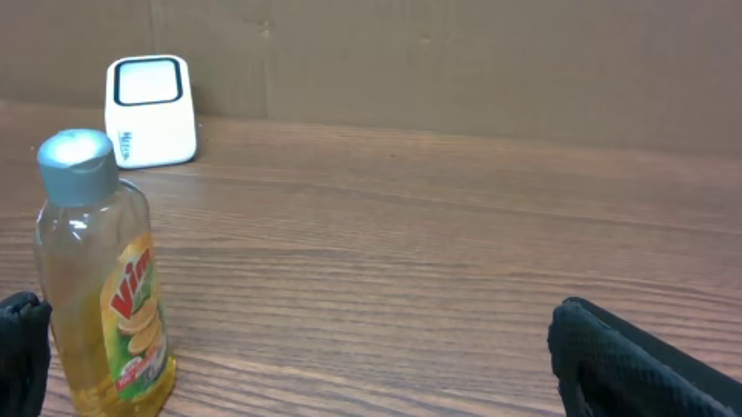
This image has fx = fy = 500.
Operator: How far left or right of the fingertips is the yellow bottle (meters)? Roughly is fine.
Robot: To line the gripper up with the yellow bottle, it needs to move 0.10 meters left.
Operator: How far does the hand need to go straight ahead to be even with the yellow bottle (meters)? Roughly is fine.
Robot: Moving straight along its axis, the tool tip reaches the level of the yellow bottle after 0.11 meters.
